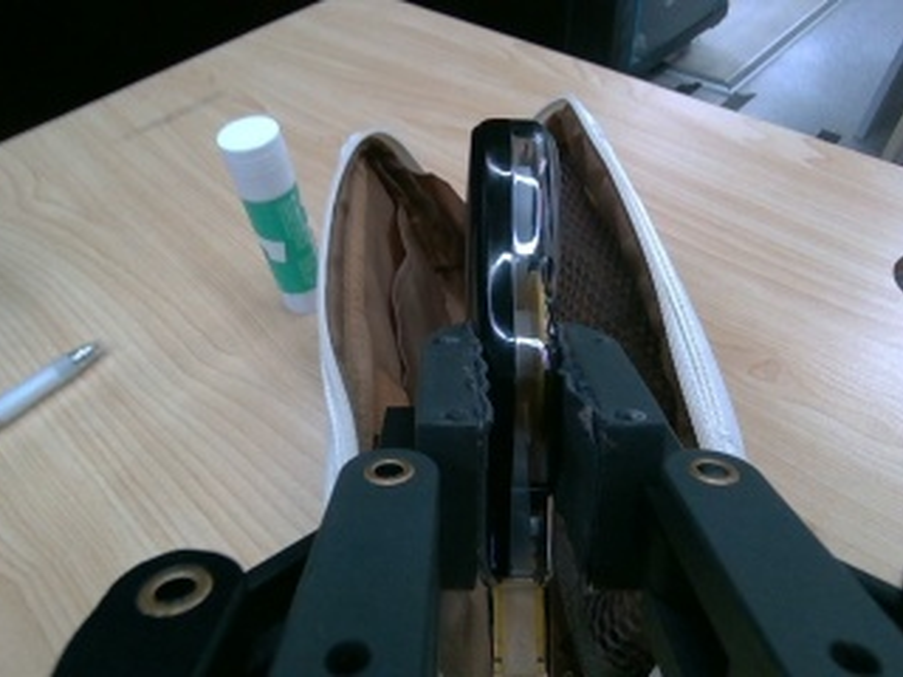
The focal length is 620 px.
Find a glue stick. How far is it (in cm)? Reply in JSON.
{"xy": [252, 145], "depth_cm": 24.3}
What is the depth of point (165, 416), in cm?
27.8
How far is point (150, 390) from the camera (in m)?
0.288
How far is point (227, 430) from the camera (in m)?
0.270
